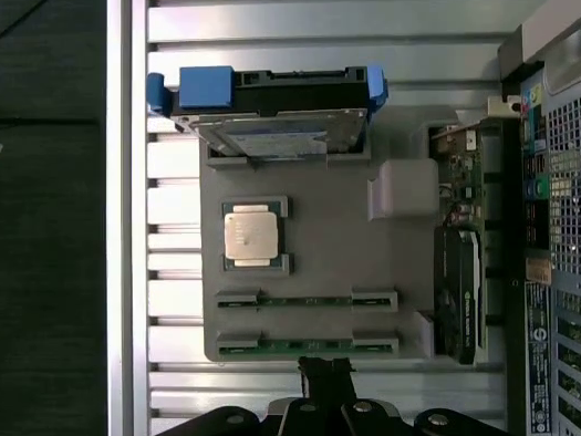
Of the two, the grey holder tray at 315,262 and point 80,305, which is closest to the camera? Going with the grey holder tray at 315,262.
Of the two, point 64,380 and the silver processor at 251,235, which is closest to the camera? Going with the silver processor at 251,235.
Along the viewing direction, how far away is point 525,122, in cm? That's 33.1 centimetres.
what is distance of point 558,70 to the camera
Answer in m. Maybe 0.291 metres.
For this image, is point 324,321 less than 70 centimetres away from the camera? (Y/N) Y
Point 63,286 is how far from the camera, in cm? Roughly 128.2 centimetres from the viewpoint.
